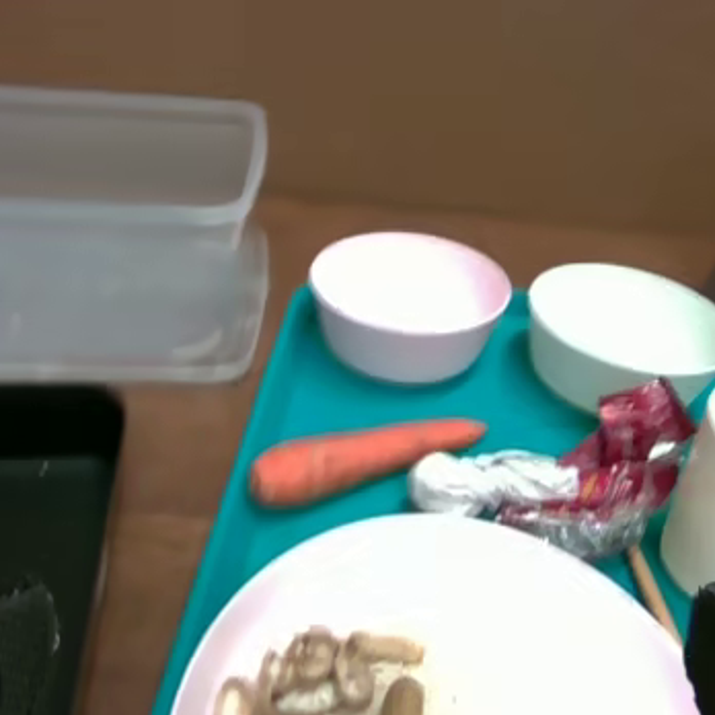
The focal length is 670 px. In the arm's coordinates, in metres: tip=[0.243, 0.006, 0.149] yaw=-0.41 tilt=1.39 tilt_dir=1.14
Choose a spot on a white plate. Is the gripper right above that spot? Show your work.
White plate: pixel (555, 664)
Spot straight below the gripper: below the image
Offset right in the image ≈ 0.086 m
Offset up in the image ≈ 0.079 m
Image right, in the arm's axes = (cos(yaw), sin(yaw)) = (cos(-0.41), sin(-0.41)) = (0.917, -0.399)
Image up, in the arm's axes = (-sin(yaw), cos(yaw)) = (0.399, 0.917)
Move = offset right × image right + offset up × image up = 0.086 × (0.917, -0.399) + 0.079 × (0.399, 0.917) = (0.110, 0.038) m
Goal = tip + move = (0.243, 0.006) + (0.110, 0.038) = (0.353, 0.044) m
Length of the move = √(0.110² + 0.038²) = 0.116 m
Lined up (within 0.02 m)? 0.116 ≥ 0.02, so no
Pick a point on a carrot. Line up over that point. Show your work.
Carrot: pixel (309, 469)
Spot straight below the gripper: below the image
Offset right in the image ≈ -0.013 m
Offset up in the image ≈ 0.157 m
Image right, in the arm's axes = (cos(yaw), sin(yaw)) = (cos(-0.41), sin(-0.41)) = (0.917, -0.399)
Image up, in the arm's axes = (-sin(yaw), cos(yaw)) = (0.399, 0.917)
Move = offset right × image right + offset up × image up = -0.013 × (0.917, -0.399) + 0.157 × (0.399, 0.917) = (0.051, 0.149) m
Goal = tip + move = (0.243, 0.006) + (0.051, 0.149) = (0.294, 0.155) m
Length of the move = √(0.051² + 0.149²) = 0.157 m
Lined up before moving (within 0.02 m)? 0.157 ≥ 0.02, so no
